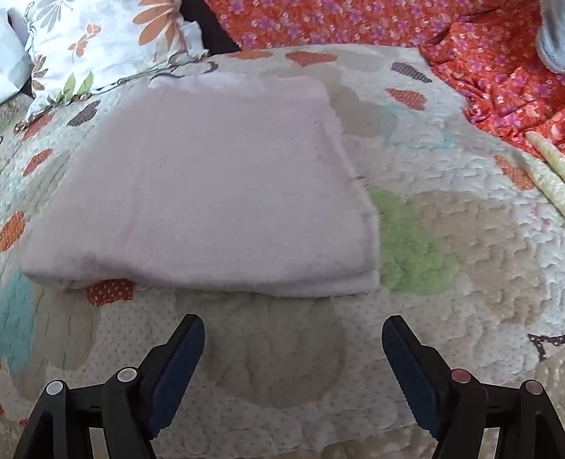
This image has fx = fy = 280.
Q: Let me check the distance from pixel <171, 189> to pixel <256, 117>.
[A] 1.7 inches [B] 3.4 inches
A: [B] 3.4 inches
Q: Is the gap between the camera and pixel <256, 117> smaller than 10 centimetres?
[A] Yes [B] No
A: [B] No
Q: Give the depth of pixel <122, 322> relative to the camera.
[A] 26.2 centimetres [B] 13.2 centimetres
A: [B] 13.2 centimetres
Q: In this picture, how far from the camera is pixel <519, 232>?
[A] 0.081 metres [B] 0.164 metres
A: [B] 0.164 metres
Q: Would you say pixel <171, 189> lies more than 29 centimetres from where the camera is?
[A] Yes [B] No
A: [B] No
